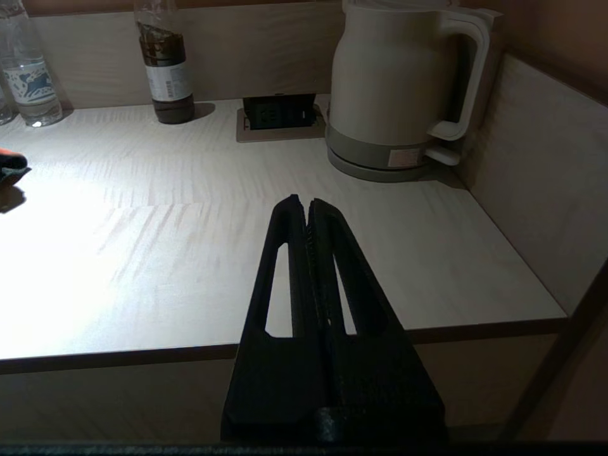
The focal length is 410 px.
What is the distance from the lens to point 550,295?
1.216 feet

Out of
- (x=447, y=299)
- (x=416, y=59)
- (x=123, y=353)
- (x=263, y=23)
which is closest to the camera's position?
(x=123, y=353)

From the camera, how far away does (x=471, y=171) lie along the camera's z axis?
476mm

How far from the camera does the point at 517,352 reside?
36.7 centimetres

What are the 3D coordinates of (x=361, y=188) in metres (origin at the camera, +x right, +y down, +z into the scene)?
(0.068, -0.047, 0.495)

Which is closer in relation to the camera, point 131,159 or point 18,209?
point 18,209

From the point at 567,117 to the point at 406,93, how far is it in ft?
0.508

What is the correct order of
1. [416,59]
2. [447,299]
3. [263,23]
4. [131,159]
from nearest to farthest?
[447,299] < [416,59] < [131,159] < [263,23]

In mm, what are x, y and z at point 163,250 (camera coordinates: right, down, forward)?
(-143, 23, 407)

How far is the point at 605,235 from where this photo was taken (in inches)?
12.21

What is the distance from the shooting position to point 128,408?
350 mm

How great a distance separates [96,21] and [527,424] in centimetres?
78.8

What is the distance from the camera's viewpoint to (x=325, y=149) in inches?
22.46

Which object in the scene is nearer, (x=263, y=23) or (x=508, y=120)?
(x=508, y=120)

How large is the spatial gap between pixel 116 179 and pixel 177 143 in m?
0.114

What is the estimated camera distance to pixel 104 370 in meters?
0.318

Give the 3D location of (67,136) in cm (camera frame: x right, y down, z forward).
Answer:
(-36.8, -14.2, 61.5)

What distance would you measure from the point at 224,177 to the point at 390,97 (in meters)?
0.218

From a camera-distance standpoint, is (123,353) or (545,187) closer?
(123,353)

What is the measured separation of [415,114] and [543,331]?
0.244 meters

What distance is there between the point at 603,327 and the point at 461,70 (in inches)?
10.97

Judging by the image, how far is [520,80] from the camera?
1.247 feet

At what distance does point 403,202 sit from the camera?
471mm
